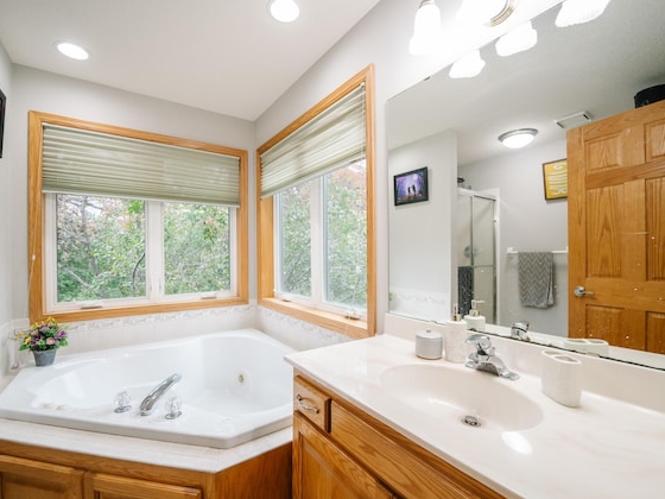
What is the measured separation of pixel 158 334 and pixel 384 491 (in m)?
2.14

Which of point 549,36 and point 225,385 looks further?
point 225,385

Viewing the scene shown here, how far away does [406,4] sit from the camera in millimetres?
1364

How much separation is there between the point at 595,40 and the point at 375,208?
907 millimetres

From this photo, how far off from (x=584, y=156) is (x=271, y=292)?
7.46 feet

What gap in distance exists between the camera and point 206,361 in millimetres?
2328

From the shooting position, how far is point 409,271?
1407mm

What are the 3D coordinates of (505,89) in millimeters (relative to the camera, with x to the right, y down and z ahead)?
(593, -551, 1097)

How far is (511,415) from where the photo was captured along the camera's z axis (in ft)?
2.90

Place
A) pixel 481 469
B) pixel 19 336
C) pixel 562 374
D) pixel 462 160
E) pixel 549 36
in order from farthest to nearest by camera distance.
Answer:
pixel 19 336 → pixel 462 160 → pixel 549 36 → pixel 562 374 → pixel 481 469

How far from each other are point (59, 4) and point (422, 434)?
7.53ft

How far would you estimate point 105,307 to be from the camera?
2.18 metres

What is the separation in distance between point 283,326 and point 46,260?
1671mm

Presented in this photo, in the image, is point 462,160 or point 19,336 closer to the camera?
point 462,160

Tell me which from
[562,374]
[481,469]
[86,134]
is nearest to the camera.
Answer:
[481,469]

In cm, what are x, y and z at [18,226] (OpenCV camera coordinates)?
(-197, -14, 184)

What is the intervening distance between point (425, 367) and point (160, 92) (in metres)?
2.50

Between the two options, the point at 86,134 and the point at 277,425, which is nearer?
the point at 277,425

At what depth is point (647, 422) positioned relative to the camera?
2.39ft

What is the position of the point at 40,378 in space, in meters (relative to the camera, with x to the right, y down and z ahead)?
(-1.66, 0.73, 1.66)

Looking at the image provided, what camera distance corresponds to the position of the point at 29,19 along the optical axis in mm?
1504

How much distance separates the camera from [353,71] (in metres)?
1.66

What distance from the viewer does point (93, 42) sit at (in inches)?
66.0
